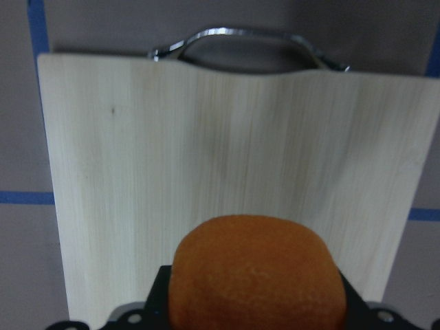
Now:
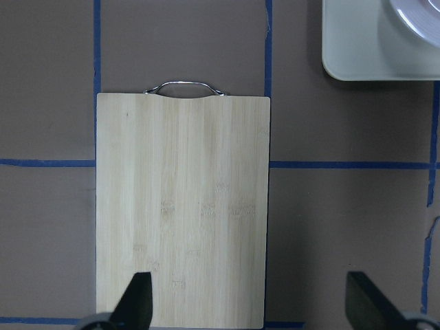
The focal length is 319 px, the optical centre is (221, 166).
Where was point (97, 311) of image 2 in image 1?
out of view
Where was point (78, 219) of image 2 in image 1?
[35, 292]
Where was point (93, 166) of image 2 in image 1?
[51, 204]
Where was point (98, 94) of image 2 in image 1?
[42, 57]
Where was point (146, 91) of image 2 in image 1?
[155, 54]
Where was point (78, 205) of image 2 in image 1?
[32, 270]
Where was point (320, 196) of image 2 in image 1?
out of view
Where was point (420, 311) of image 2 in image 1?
out of view
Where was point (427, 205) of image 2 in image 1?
out of view
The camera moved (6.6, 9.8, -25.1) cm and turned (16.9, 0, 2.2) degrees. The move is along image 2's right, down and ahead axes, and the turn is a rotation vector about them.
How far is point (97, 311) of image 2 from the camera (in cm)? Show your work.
In image 1: out of view, so can't triangulate
Depth by eye ~ 46.2 cm
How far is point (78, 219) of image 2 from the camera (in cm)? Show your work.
In image 1: (35, 292)
Lens distortion: small
With the camera's turn undone = (35, 292) rotated by (-16.9, 0, -2.2) degrees = (7, 429)
Shift in y = 429 - 219 = 210 px
Pixels from centre = 429 - 166 = 263 px
Depth = (focal length * move down - pixels from centre * move ahead) / shift = (319 * 9.8 - 263 * (-25.1)) / 210 = (3126.2 - (-6601.3)) / 210 = 9727.5 / 210 = 46.3 cm
